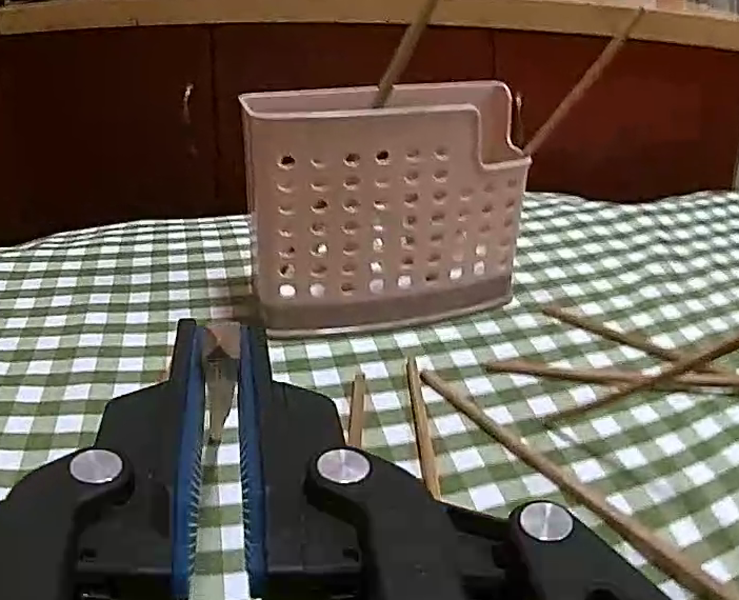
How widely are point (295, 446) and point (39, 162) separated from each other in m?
0.978

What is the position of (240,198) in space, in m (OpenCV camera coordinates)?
(-0.179, -0.141, 0.884)

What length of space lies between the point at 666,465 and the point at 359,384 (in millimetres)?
180

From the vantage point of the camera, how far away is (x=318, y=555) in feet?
0.228

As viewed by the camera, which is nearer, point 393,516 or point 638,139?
point 393,516

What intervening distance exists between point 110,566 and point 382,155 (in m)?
0.331

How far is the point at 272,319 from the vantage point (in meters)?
0.410

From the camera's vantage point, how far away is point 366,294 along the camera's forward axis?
1.352 ft

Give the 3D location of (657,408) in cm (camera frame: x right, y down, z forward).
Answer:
(17.2, 6.9, 35.7)

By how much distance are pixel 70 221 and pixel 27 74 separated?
0.245 metres

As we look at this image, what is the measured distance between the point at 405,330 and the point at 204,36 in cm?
55.1

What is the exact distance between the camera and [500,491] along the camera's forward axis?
30.3 centimetres

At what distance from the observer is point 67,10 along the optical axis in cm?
76.6

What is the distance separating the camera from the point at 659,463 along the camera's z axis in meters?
0.315

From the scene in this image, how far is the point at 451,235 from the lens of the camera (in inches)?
16.22

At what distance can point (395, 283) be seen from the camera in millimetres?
415

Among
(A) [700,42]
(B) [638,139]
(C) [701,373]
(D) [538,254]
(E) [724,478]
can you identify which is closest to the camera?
(E) [724,478]

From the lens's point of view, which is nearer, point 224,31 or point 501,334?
point 501,334

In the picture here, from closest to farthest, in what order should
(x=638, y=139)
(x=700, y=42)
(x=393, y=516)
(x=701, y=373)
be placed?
(x=393, y=516)
(x=701, y=373)
(x=700, y=42)
(x=638, y=139)

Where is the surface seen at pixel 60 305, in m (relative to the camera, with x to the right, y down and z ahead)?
(-0.217, 0.009, 0.426)

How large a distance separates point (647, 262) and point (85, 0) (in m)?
0.787

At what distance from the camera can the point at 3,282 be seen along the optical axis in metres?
0.446
